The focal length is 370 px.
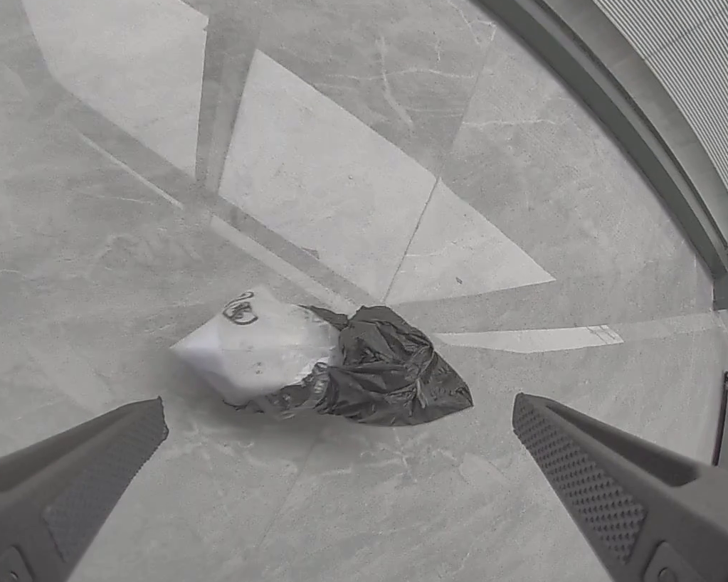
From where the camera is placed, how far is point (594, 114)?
23.02 inches

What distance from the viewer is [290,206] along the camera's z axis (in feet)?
1.064

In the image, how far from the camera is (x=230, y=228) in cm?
30.0

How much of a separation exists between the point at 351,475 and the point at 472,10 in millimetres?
651

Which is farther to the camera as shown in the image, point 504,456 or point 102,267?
point 504,456

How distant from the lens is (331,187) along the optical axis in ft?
1.123

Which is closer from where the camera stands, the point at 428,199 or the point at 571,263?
the point at 428,199

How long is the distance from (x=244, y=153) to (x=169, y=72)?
0.360 ft

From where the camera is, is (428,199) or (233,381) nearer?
(233,381)

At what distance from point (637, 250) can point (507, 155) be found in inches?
13.94

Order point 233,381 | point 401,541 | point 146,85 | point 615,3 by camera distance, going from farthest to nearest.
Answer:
point 615,3, point 401,541, point 146,85, point 233,381

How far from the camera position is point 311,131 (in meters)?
0.336

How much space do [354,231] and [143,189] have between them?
19.6 cm

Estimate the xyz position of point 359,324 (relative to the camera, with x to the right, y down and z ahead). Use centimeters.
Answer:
(-0.3, 2.4, 25.8)

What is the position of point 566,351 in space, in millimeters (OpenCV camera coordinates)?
(263, 85, 457)

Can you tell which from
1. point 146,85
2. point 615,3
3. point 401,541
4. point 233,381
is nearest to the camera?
point 233,381

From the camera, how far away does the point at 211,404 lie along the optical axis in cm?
27.7

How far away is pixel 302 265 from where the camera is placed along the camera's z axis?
0.325 metres

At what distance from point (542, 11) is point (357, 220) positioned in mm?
528

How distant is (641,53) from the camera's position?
1.634ft

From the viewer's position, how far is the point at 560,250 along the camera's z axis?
474 mm

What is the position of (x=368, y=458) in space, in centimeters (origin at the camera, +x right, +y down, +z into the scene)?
(0.5, 15.1, 32.5)

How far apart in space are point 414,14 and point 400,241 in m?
0.328
